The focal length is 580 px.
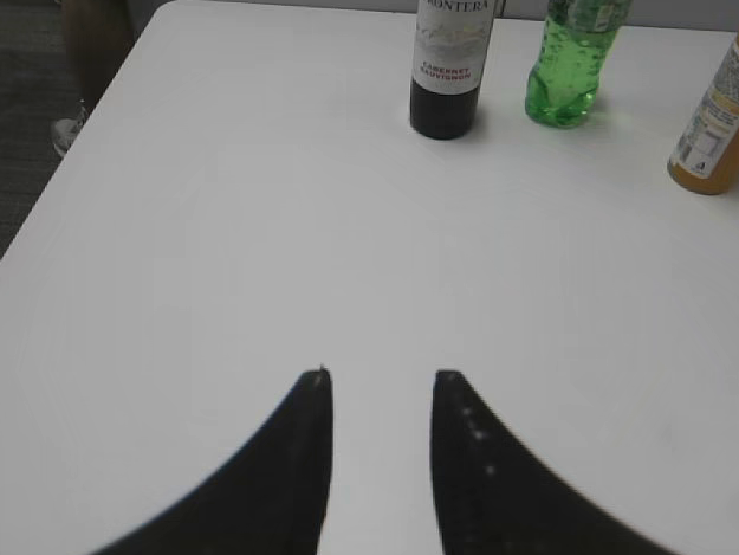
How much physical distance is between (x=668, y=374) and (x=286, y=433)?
354 millimetres

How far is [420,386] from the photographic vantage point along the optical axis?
0.38 m

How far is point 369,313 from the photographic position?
41.0cm

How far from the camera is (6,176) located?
1562 mm

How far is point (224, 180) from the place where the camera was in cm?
49.8

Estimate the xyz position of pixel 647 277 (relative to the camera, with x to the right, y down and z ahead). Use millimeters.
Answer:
(203, 0, 427)

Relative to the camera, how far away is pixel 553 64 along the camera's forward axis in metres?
0.50

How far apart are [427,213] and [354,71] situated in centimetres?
21.7

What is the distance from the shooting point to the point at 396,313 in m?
0.41

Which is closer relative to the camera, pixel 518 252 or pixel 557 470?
pixel 557 470

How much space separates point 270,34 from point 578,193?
1.270 ft

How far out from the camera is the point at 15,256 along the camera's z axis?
1.465 feet

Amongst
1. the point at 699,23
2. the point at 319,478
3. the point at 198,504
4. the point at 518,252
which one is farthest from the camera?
the point at 699,23

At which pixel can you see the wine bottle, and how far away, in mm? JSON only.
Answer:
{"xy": [448, 58], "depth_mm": 462}

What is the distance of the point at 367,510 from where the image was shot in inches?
12.91

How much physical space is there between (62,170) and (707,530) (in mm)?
540

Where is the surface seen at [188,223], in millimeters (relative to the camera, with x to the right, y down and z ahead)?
(-145, -44, 467)

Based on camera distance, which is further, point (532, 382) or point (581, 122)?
point (581, 122)
